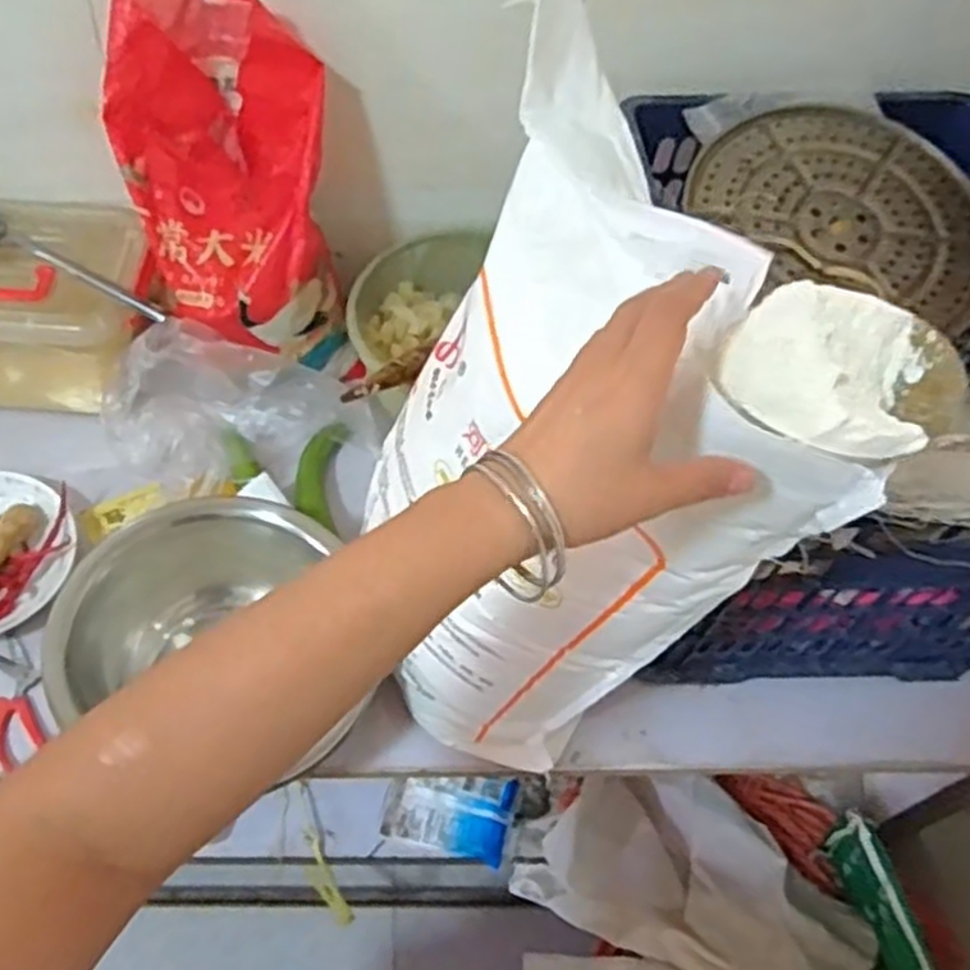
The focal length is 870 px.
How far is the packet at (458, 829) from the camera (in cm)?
113.7
